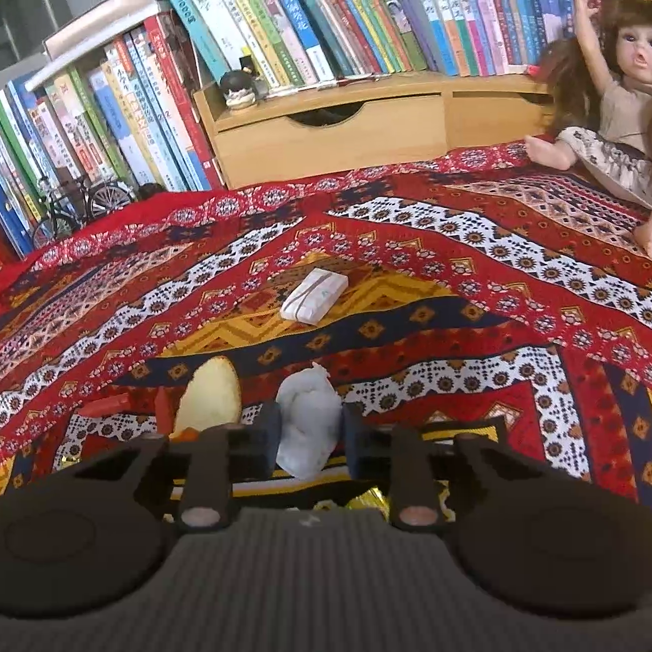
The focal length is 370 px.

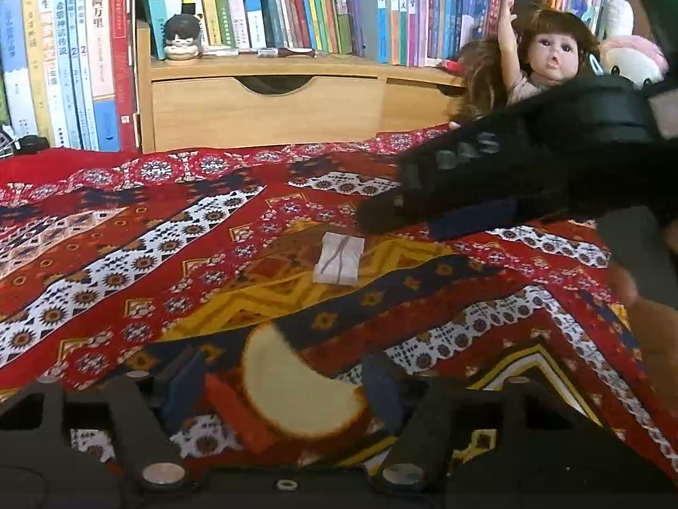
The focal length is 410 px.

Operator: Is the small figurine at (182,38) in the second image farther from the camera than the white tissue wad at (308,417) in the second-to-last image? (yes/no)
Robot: Yes.
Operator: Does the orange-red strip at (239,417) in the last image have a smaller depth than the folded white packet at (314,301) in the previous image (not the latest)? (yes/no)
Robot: Yes.
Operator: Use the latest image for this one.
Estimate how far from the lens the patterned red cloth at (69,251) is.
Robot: 252 millimeters.
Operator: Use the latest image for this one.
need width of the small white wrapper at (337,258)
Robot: 26 millimeters.
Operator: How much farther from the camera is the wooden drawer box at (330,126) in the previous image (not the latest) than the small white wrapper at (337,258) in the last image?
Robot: 81 millimeters.
